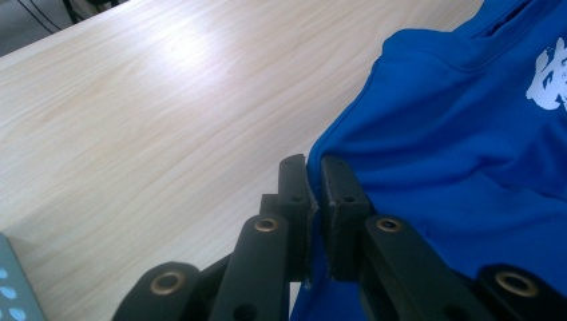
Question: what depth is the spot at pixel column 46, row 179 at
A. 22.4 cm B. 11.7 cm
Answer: A

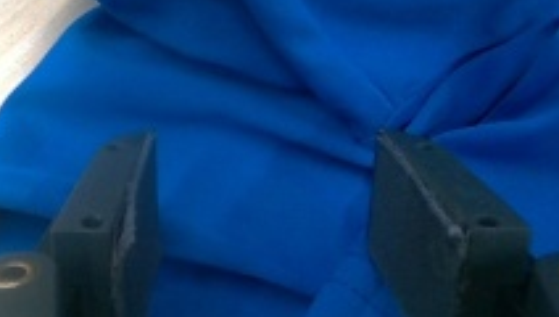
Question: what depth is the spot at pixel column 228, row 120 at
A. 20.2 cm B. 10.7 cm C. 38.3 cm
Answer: B

